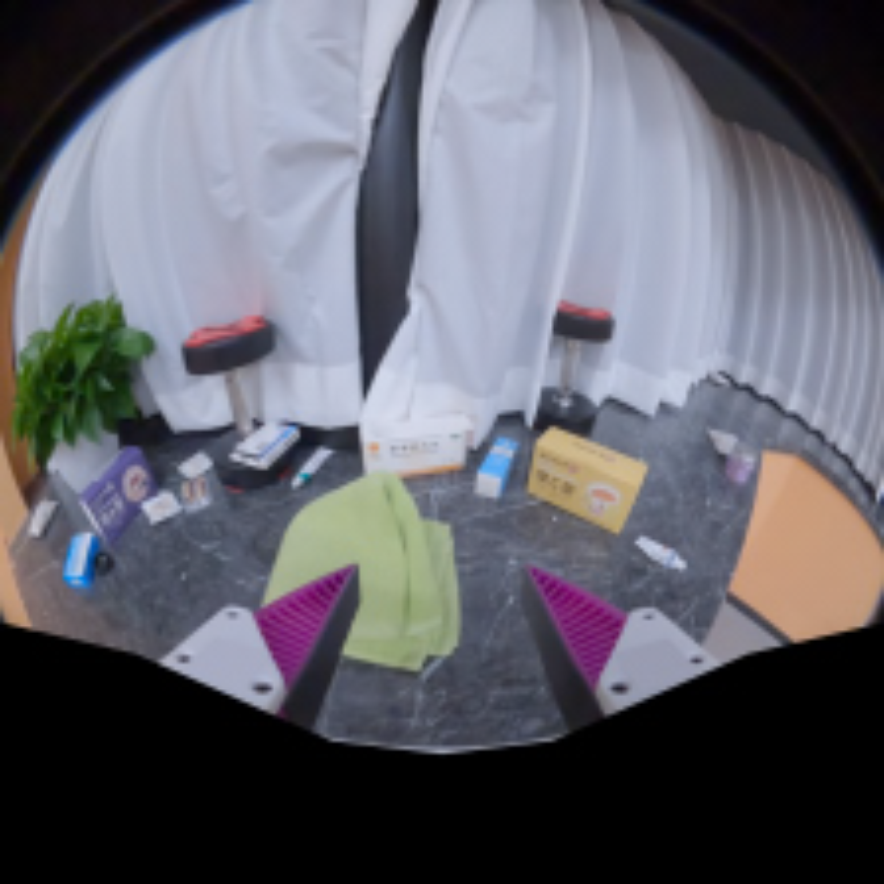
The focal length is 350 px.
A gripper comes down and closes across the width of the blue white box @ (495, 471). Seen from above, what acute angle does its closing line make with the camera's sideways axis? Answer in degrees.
26 degrees

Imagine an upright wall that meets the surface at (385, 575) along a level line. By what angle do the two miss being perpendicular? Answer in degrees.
1 degree

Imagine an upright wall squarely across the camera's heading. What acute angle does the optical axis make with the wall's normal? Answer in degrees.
32 degrees

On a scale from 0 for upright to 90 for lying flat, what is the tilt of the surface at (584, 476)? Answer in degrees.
3 degrees

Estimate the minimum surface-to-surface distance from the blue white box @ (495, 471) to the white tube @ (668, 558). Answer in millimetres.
226 millimeters

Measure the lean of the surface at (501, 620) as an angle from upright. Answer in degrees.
90 degrees

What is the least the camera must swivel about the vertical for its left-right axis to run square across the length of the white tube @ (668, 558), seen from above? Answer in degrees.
38 degrees

